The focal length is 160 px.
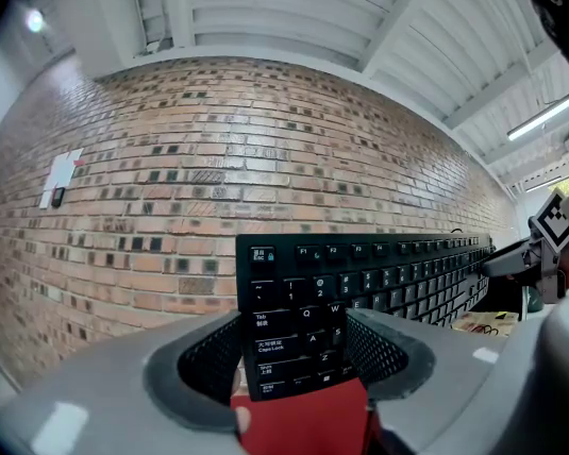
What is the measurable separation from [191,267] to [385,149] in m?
1.067

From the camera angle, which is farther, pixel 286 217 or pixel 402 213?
pixel 402 213

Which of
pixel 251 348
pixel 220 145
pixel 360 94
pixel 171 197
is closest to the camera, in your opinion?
pixel 251 348

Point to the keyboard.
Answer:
(383, 274)

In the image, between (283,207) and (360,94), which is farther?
(360,94)

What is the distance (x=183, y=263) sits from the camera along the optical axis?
17.74 inches

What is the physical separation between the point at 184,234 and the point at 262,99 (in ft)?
2.339

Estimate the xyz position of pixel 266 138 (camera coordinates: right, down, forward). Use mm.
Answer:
(-78, -365, 616)

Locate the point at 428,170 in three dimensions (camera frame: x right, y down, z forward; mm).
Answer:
(963, -400, 821)

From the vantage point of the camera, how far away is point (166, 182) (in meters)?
0.499

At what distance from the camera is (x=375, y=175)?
0.684 meters

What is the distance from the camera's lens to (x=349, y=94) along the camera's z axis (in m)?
0.845

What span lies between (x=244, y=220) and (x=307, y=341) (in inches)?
18.35

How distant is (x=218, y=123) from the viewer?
0.595m

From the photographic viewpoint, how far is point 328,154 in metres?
0.656

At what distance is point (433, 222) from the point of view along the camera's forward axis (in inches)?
27.79

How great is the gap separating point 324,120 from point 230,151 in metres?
0.498

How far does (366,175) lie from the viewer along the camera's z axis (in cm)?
67.0
